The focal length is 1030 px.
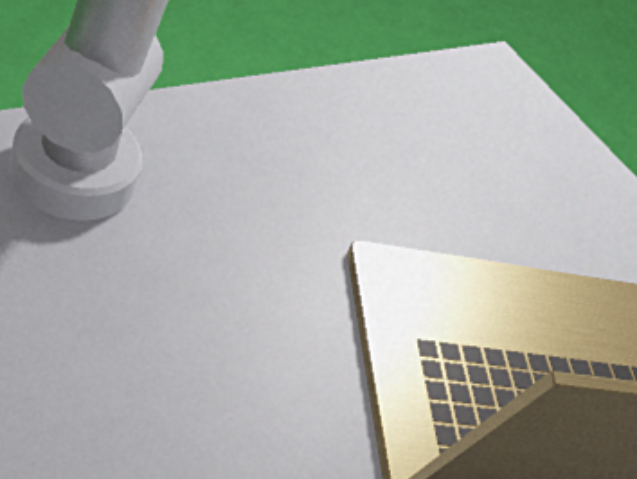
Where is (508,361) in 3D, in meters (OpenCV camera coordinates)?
(0.147, 0.094, 0.817)

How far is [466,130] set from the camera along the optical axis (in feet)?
3.386

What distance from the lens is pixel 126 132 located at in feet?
2.690

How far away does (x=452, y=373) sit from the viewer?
78.8cm

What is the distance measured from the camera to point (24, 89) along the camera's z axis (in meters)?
0.714

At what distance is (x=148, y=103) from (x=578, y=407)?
501mm

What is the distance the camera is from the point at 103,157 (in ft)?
2.537

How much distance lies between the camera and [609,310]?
89.6 centimetres

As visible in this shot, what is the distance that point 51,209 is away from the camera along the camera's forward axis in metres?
0.774

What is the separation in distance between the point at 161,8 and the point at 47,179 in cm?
16.3

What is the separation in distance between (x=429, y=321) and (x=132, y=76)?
29.8 cm

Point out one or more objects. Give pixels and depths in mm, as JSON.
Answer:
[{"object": "laptop", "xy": [580, 427], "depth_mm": 578}]

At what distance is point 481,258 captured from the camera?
0.908 meters

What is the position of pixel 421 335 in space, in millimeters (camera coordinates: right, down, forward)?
(79, 74, 806)
